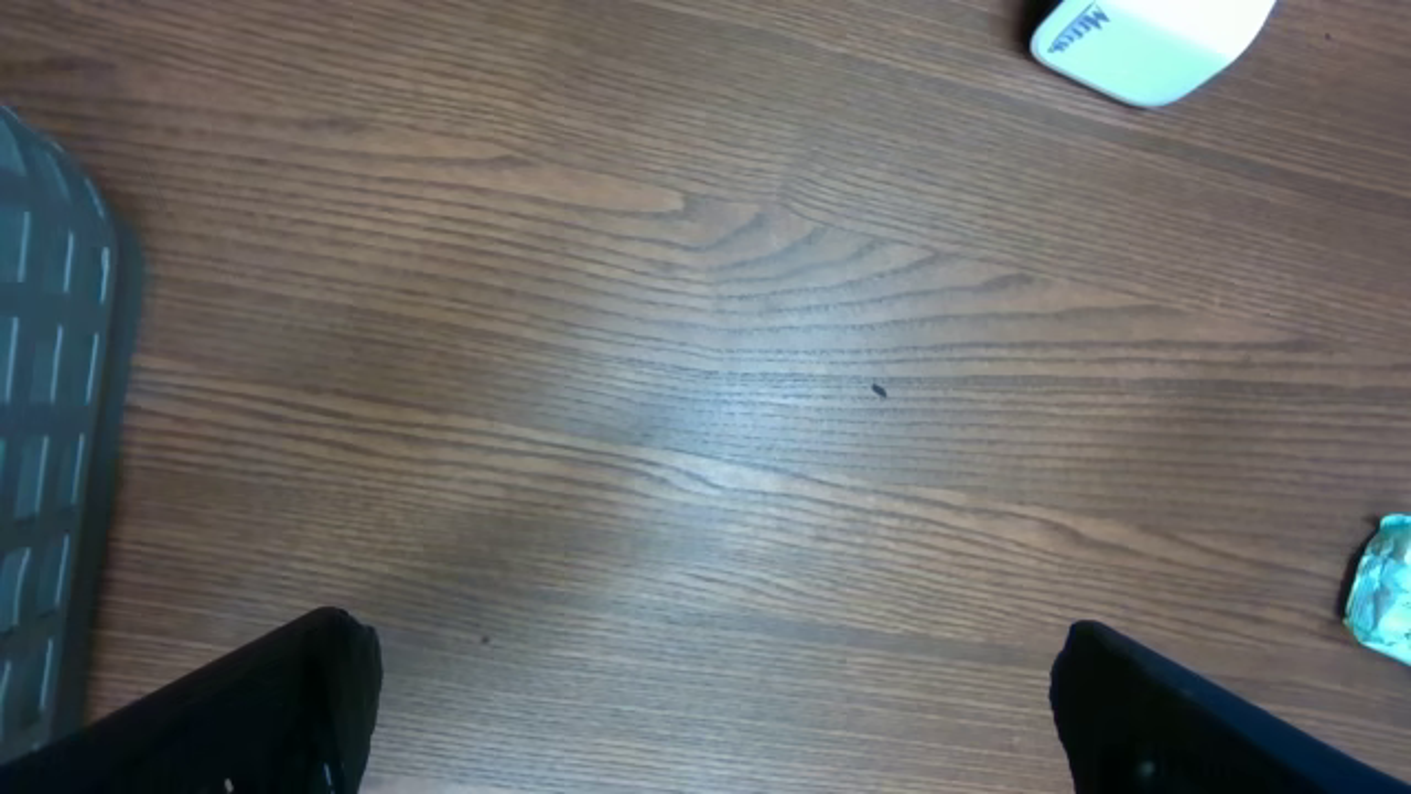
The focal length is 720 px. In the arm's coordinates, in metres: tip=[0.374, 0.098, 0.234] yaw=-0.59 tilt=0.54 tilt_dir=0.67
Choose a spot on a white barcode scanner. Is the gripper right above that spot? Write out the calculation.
White barcode scanner: at (1138, 47)
Spot straight below the gripper: (611, 498)
Gap right in the image ≈ 0.246 m
Gap up in the image ≈ 0.220 m
Image right, in the arm's axes = (cos(yaw), sin(yaw)) = (cos(-0.59), sin(-0.59)) = (0.831, -0.556)
Image up, in the arm's axes = (-sin(yaw), cos(yaw)) = (0.556, 0.831)
Move = gap right × image right + gap up × image up = 0.246 × (0.831, -0.556) + 0.220 × (0.556, 0.831) = (0.327, 0.046) m
Goal = tip + move = (0.374, 0.098) + (0.327, 0.046) = (0.701, 0.144) m
Distance to move = √(0.327² + 0.046²) = 0.330 m
Lined up (within 0.02 m)? 0.330 ≥ 0.02, so no
